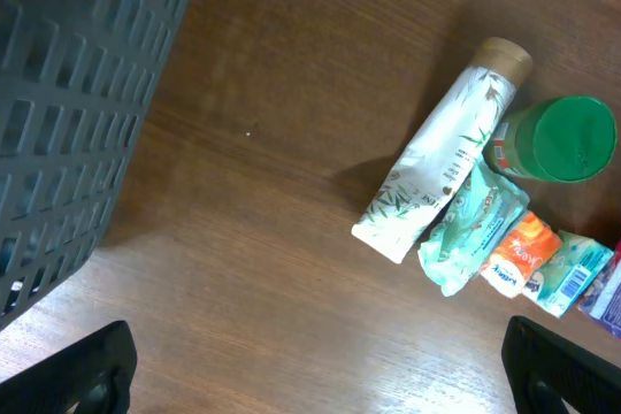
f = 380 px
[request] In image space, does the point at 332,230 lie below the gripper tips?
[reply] No.
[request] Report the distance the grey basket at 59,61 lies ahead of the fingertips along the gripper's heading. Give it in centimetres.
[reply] Approximately 11.4 centimetres.
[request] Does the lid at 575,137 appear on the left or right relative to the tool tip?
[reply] Right.
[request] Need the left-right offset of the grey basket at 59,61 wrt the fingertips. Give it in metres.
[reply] Left 0.122 metres.
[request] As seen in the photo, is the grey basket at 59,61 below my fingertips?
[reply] No.
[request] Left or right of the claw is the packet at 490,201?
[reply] Right.
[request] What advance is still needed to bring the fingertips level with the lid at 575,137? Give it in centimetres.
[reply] Approximately 20.5 centimetres.
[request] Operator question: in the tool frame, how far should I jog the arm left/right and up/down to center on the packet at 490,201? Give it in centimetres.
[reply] Right 15.0 centimetres, down 6.8 centimetres.
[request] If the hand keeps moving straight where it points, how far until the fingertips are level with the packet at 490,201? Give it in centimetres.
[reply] Approximately 22.9 centimetres.
